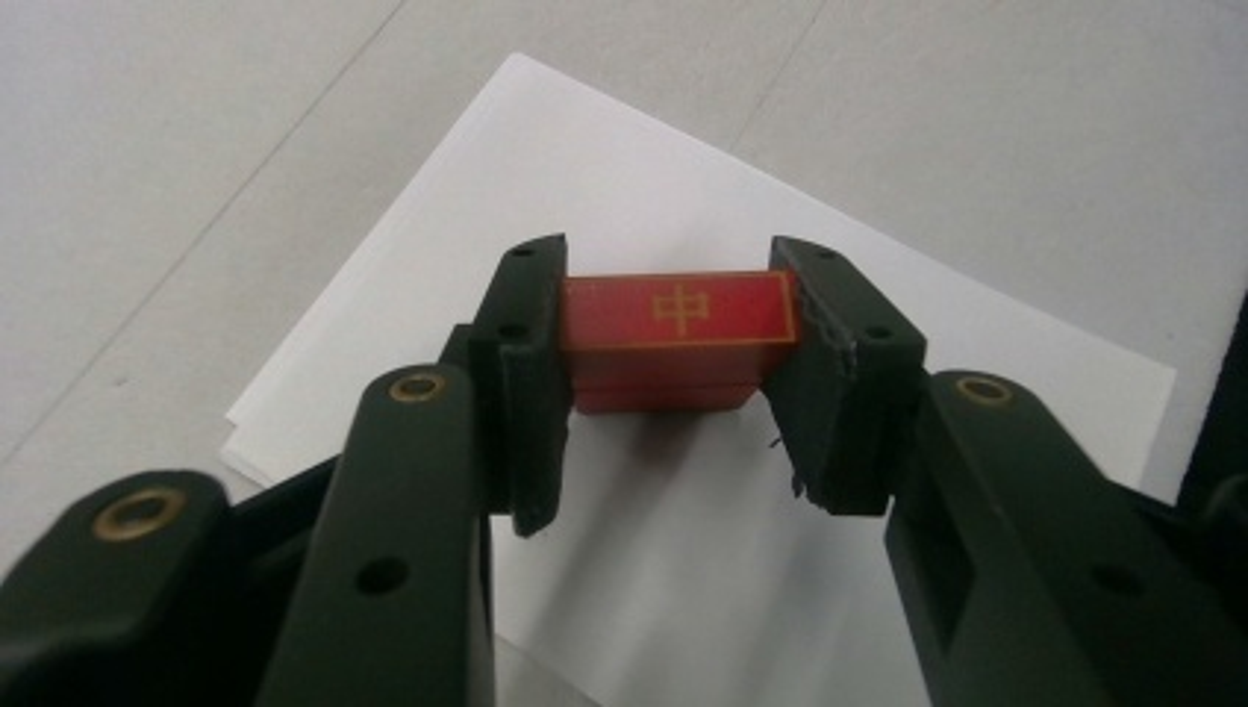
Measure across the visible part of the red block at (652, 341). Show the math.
True size: about 3.0 cm
Edges: (563, 344), (795, 338)
Size in the image = sqrt((795 - 563)^2 + (344 - 338)^2) = 232 px
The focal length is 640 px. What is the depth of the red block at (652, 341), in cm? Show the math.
Depth = focal length * true size / size in the image = 640 * 3.0 / 232 = 8.3 cm
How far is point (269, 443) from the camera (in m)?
0.126
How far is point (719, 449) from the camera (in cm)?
12.3
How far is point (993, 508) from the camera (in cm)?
6.1
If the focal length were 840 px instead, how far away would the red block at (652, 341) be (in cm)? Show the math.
Depth = focal length * true size / size in the image = 840 * 3.0 / 232 = 10.9 cm
